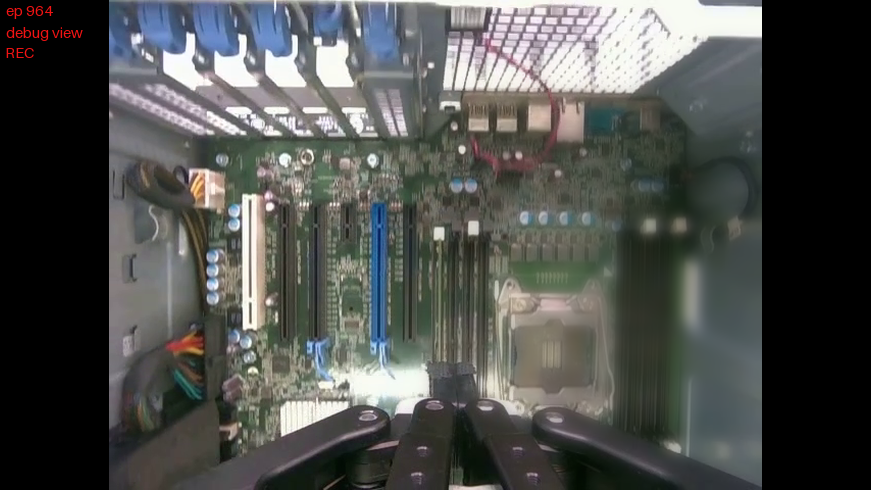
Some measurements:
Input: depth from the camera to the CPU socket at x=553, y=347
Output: 27.3 centimetres
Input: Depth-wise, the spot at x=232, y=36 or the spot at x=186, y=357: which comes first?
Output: the spot at x=232, y=36
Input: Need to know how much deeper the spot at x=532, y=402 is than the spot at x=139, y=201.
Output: 5.5 centimetres
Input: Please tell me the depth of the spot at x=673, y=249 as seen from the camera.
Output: 27.3 centimetres
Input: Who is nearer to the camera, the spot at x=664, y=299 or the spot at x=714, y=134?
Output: the spot at x=714, y=134
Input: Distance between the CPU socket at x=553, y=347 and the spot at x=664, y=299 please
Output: 8.3 centimetres
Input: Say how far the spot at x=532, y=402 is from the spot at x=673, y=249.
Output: 14.2 centimetres
